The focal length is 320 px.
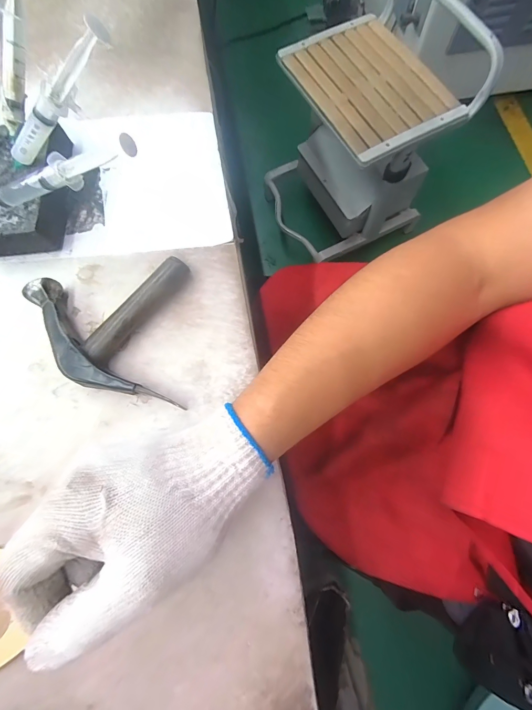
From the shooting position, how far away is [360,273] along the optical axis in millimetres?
240

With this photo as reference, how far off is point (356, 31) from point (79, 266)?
91.3 cm

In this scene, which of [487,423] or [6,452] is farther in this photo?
[6,452]

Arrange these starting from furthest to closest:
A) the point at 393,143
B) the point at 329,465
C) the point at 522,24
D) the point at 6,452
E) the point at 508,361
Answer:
the point at 522,24 > the point at 393,143 > the point at 329,465 > the point at 6,452 > the point at 508,361

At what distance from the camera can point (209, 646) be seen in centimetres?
24.2

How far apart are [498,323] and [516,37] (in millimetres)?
1383

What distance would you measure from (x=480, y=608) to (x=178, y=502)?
313 millimetres

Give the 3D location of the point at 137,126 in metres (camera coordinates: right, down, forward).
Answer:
(-0.145, -0.262, 0.348)

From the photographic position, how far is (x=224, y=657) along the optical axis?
0.240 metres

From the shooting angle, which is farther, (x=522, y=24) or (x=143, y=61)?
(x=522, y=24)

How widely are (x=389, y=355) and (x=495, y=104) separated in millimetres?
1567

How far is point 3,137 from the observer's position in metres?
0.304

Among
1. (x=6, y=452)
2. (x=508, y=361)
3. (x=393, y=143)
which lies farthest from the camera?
(x=393, y=143)

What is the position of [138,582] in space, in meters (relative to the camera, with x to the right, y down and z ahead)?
(-0.061, 0.107, 0.165)

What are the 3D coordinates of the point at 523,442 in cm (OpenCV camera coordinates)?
(16.0, 5.2, 19.7)

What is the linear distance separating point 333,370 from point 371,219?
88.4 cm

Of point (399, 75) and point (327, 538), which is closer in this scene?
point (327, 538)

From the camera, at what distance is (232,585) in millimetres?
248

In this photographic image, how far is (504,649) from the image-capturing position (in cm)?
28.1

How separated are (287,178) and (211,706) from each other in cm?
119.7

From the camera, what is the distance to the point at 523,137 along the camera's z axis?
1154mm

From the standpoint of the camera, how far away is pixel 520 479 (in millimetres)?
193

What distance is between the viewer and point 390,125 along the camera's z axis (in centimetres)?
64.7
